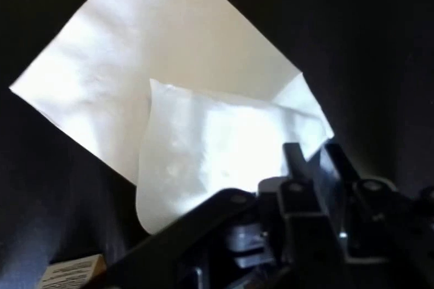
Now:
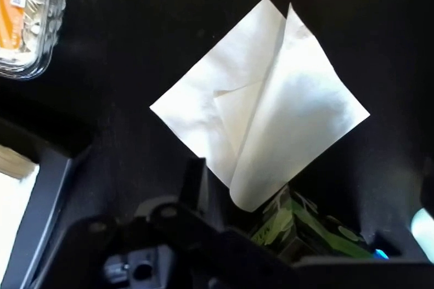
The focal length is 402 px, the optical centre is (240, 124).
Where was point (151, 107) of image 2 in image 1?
[12, 88]
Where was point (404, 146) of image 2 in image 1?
[339, 121]
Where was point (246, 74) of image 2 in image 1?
[138, 37]
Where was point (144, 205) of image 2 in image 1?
[10, 220]
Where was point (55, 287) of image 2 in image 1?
on the gripper
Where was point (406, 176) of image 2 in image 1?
hidden
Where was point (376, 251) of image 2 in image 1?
hidden
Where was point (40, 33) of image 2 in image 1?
out of view
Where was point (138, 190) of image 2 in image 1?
[1, 200]
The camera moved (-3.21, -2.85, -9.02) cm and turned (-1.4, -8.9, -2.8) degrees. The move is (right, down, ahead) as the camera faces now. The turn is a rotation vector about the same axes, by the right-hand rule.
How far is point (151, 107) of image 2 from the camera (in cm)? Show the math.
Match in image 1: (12, 88)
Lens distortion: small
Without the rotation = (12, 88) rotated by (1.4, 8.9, 2.8) degrees = (90, 72)
Shift in x = 90 - 151 = -61 px
Pixels from centre = 90 - 240 = -150 px
Depth = (focal length * move right - pixels from centre * move ahead) / shift = (402 * (-3.21) - (-150) * (-9.02)) / (-61) = (-1290.42 - 1353) / (-61) = -2643.42 / (-61) = 43.3 cm
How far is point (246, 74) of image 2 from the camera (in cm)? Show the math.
Match in image 1: (138, 37)
Lens distortion: small
Without the rotation = (138, 37) rotated by (1.4, 8.9, 2.8) degrees = (207, 26)
Shift in y = 26 - 74 = -48 px
Pixels from centre = 26 - 124 = -98 px
Depth = (focal length * move down - pixels from centre * move ahead) / shift = (402 * (-2.85) - (-98) * (-9.02)) / (-48) = (-1145.7 - 883.96) / (-48) = -2029.66 / (-48) = 42.3 cm
